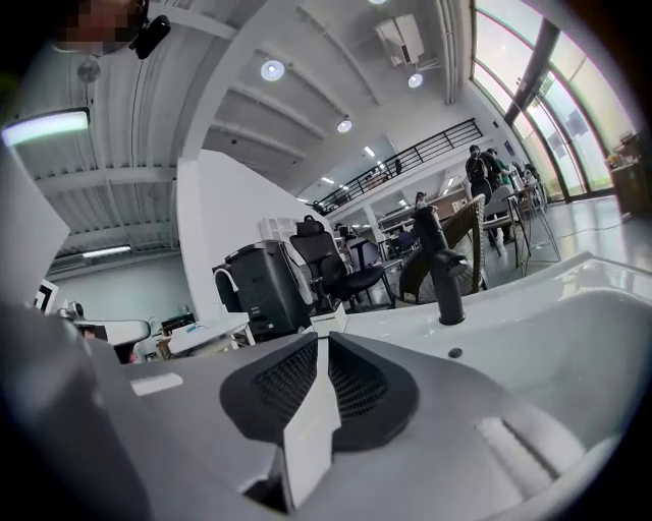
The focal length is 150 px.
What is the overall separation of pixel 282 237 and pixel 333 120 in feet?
19.289

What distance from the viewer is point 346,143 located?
5.628 m

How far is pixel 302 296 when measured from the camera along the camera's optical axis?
1.593 metres

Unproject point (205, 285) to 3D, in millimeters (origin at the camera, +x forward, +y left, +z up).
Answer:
(1247, 1104, -274)

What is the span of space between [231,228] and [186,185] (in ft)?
3.960

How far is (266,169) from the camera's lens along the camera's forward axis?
641.0cm

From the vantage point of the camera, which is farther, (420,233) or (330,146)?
(330,146)

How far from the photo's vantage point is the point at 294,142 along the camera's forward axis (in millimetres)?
5903

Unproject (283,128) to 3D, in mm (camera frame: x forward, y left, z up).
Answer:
(4949, 1502, 5021)

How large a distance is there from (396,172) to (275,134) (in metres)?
4.996

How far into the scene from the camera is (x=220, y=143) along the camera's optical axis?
4136 millimetres

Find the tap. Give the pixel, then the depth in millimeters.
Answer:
[441,270], 205 millimeters

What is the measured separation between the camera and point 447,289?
7.97 inches

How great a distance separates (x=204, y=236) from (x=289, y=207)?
2.702 meters

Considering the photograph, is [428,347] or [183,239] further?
[183,239]

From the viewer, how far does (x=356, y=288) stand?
40.87 inches

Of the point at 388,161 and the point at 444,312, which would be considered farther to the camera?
the point at 388,161

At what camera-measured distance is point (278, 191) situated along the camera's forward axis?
3.675 metres
